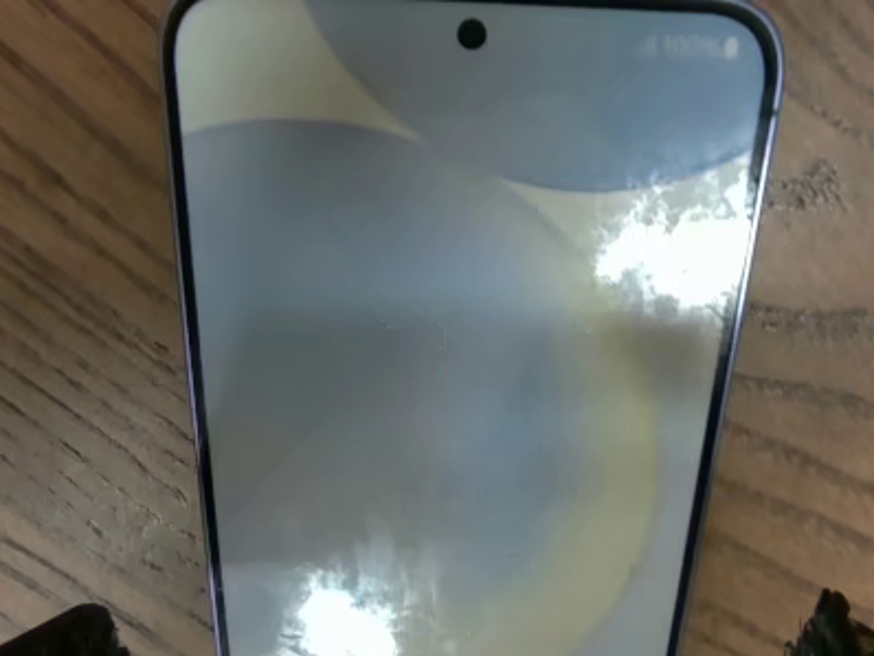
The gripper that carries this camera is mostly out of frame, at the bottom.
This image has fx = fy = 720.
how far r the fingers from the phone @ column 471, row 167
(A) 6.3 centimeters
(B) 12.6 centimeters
(A) 6.3 centimeters
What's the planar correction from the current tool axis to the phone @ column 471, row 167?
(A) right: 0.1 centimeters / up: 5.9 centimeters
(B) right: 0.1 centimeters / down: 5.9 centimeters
(A) right: 0.1 centimeters / up: 5.9 centimeters
